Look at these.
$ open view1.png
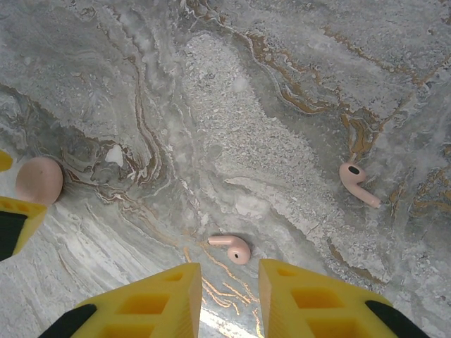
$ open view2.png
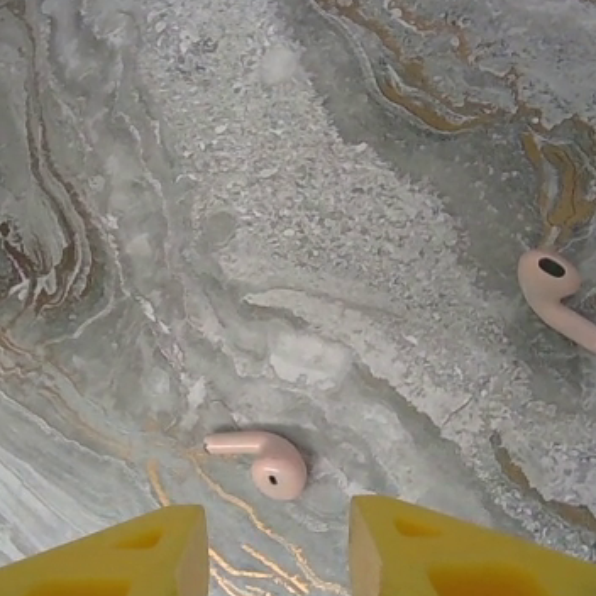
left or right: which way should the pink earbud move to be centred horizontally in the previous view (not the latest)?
left
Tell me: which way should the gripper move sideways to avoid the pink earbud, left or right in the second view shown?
left
